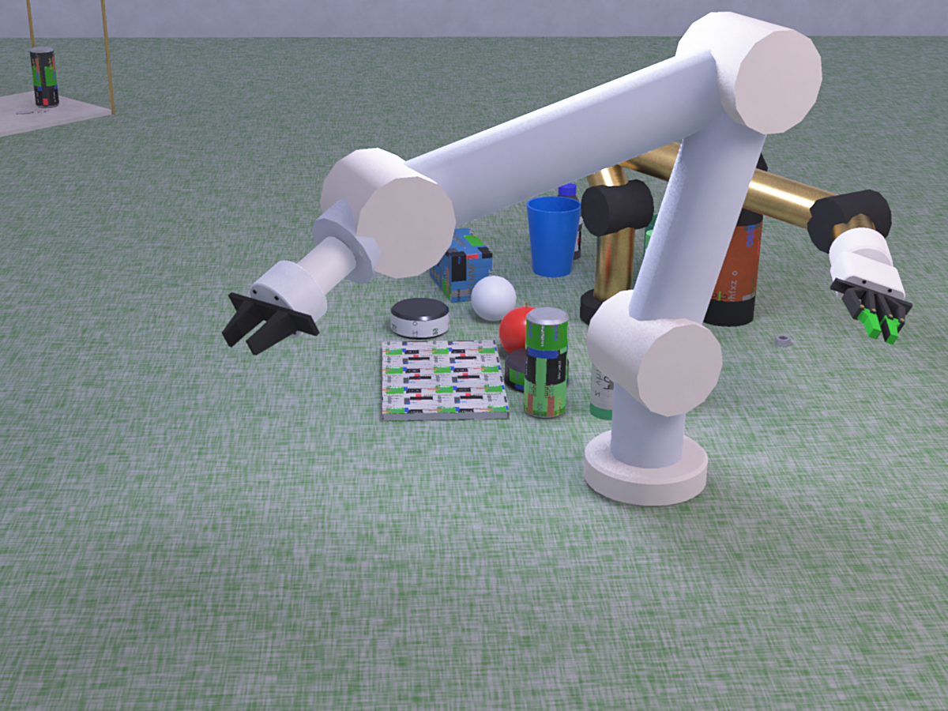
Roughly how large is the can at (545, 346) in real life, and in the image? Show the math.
Actual span ≈ 14.0 cm
Edges: (544, 418), (547, 307)
Apparent span = √((547 - 544)² + (418 - 307)²) = 111 px
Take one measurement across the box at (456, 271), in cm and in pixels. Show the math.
Actual span ≈ 9.6 cm
Edges: (441, 289), (481, 242)
Apparent span = √((481 - 441)² + (289 - 242)²) = 62 px
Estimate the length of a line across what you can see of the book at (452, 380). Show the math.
Actual span ≈ 15.8 cm
Edges: (382, 381), (503, 380)
Apparent span = √((503 - 382)² + (381 - 380)²) = 121 px
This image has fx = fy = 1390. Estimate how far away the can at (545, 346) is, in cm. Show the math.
Depth = focal length · actual span / apparent span = 1390 · 14.0 / 111 = 175.3 cm
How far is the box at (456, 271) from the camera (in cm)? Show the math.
Depth = focal length · actual span / apparent span = 1390 · 9.6 / 62 = 215.2 cm
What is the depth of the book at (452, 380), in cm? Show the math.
Depth = focal length · actual span / apparent span = 1390 · 15.8 / 121 = 181.5 cm
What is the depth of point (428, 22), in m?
4.149
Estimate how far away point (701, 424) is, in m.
1.749
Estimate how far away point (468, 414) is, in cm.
175.2
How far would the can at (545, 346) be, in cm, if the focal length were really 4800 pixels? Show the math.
Depth = focal length · actual span / apparent span = 4800 · 14.0 / 111 = 605.4 cm
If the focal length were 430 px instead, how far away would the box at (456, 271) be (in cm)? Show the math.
Depth = focal length · actual span / apparent span = 430 · 9.6 / 62 = 66.6 cm
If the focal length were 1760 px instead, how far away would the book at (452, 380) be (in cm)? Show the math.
Depth = focal length · actual span / apparent span = 1760 · 15.8 / 121 = 229.8 cm
